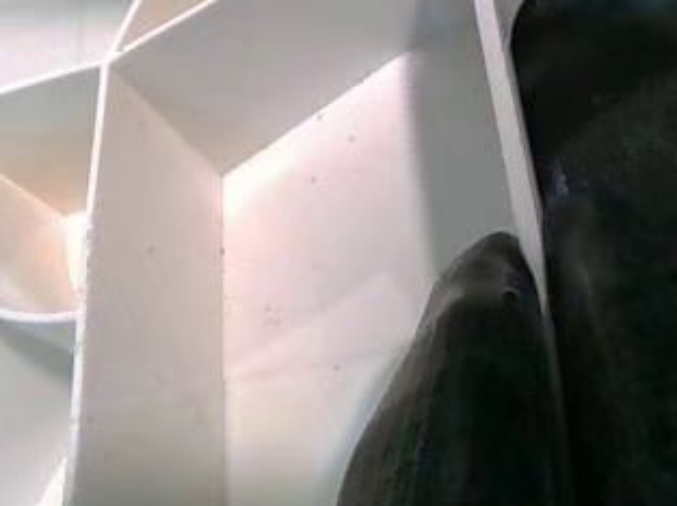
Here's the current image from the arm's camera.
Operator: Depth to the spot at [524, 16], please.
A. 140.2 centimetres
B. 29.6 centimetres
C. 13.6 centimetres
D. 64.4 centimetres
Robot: C
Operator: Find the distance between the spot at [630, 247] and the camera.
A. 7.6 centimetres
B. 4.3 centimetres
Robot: A
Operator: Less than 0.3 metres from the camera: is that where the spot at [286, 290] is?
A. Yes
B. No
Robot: A
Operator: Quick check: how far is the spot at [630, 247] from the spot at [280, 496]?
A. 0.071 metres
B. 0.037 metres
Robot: A
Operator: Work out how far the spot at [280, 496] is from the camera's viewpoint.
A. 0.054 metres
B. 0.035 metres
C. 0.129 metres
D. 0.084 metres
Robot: C
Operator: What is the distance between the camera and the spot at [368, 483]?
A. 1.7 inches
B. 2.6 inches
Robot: B
